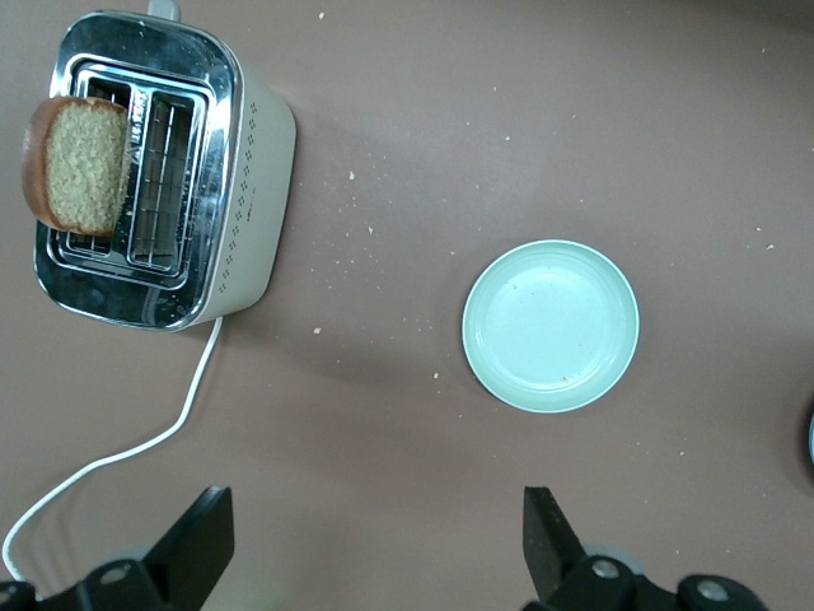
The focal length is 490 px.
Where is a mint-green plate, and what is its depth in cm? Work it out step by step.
Position in the image: (550, 312)
Edges: (463, 326), (639, 326)
Apparent size = 639 − 463 = 176 px
Physical size ≈ 19.8 cm
Depth = focal length × physical size ÷ apparent size = 490 × 19.8 ÷ 176 = 55.1 cm
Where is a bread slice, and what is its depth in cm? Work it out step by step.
Position in the image: (74, 177)
Edges: (71, 231), (78, 99)
Apparent size = √((78 − 71)² + (231 − 99)²) = 132 px
Physical size ≈ 9.8 cm
Depth = focal length × physical size ÷ apparent size = 490 × 9.8 ÷ 132 = 36.4 cm
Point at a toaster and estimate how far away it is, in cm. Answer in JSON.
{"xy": [185, 260], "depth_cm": 40.1}
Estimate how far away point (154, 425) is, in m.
0.612
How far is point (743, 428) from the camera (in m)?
0.583
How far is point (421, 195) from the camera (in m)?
0.564
